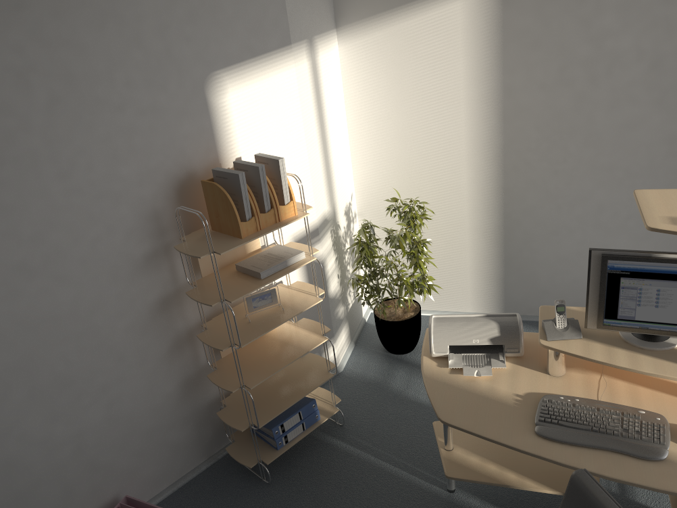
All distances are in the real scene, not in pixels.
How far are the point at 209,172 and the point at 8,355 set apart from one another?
123 cm

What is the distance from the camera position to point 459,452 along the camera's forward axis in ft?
9.57

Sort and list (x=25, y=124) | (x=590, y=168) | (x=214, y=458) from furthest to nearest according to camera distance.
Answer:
(x=590, y=168) > (x=214, y=458) > (x=25, y=124)

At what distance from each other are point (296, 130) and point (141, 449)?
1.91 meters

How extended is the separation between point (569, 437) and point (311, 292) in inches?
60.5

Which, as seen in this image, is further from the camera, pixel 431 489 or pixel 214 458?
pixel 214 458

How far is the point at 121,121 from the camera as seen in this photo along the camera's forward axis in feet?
8.74

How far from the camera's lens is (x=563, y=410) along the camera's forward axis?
7.89 feet

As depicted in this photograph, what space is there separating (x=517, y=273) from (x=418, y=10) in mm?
1917

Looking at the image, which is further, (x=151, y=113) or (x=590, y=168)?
(x=590, y=168)

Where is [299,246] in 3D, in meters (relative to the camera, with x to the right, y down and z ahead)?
(-0.21, -0.04, 3.29)

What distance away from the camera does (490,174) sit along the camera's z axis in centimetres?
404

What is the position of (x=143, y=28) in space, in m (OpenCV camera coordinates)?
(-0.86, -1.00, 2.65)

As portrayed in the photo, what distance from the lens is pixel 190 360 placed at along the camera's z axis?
321 centimetres

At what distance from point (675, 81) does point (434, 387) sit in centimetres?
235

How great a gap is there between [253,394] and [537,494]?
5.15 ft

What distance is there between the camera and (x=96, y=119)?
258cm

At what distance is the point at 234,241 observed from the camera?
9.19 feet

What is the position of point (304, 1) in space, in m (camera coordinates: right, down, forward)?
(-0.19, -1.44, 3.40)

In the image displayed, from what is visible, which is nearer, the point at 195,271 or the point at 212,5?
the point at 212,5

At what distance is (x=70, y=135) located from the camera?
8.27 feet

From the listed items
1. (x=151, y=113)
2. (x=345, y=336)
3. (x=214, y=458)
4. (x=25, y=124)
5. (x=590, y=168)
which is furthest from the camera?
(x=345, y=336)

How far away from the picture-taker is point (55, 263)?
2590mm
